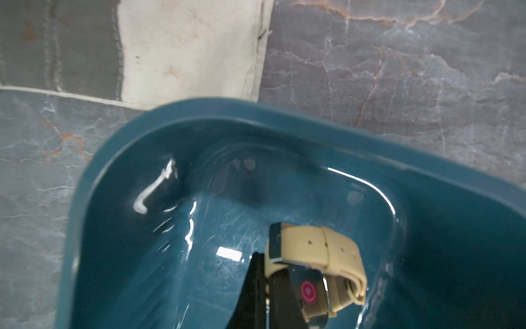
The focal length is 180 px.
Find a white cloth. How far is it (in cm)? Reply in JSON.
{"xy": [194, 45], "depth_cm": 10.7}
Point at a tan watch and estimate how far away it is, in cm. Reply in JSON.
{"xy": [313, 247], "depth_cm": 7.9}
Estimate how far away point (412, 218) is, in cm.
10.5
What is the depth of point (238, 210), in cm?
12.0
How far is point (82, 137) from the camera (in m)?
0.12
